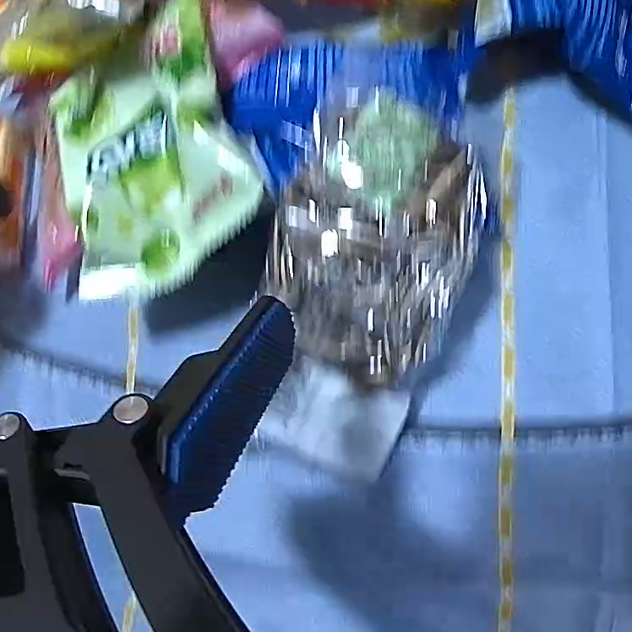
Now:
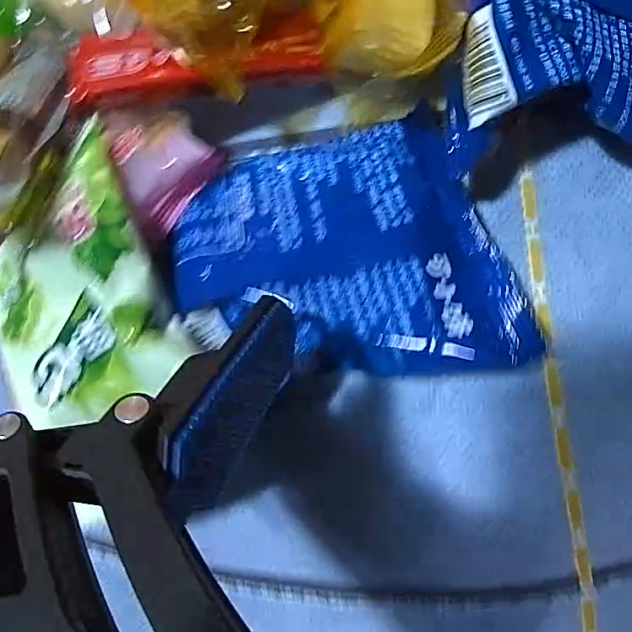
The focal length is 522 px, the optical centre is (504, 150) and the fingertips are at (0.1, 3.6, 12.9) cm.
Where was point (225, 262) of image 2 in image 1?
[272, 109]
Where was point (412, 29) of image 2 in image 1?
out of view
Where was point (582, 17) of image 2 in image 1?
out of view
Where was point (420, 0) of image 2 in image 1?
out of view
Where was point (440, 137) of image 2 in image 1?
[450, 54]
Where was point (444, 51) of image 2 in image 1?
out of view
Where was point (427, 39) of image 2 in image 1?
out of view
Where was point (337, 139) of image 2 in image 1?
[372, 44]
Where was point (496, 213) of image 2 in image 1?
[482, 115]
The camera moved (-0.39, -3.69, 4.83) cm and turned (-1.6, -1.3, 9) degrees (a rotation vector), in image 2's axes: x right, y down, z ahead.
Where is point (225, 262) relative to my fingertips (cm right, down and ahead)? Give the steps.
In image 1: (272, 109)
Lens distortion: too large to triangulate
Depth ≈ 12.3 cm
Right of the camera ≈ -7.5 cm
Down from the camera ≈ 3.0 cm
Offset = (right, down, depth) − fingertips = (-7.5, 3.0, 12.3) − (0.1, 3.6, 12.9) = (-7.6, -0.6, -0.6) cm
Between the fingers? no
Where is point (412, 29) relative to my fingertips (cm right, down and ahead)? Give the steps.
In image 1: out of view, so can't triangulate
Depth ≈ 14.7 cm
Right of the camera = (x − centre x) × depth / focal length = (412 − 504) × 14.7 / 522 = -2.6 cm
Down from the camera = (y − centre y) × depth / focal length = (29 − 150) × 14.7 / 522 = -3.4 cm
Offset = (right, down, depth) − fingertips = (-2.6, -3.4, 14.7) − (0.1, 3.6, 12.9) = (-2.7, -7.0, 1.8) cm
Between the fingers? no
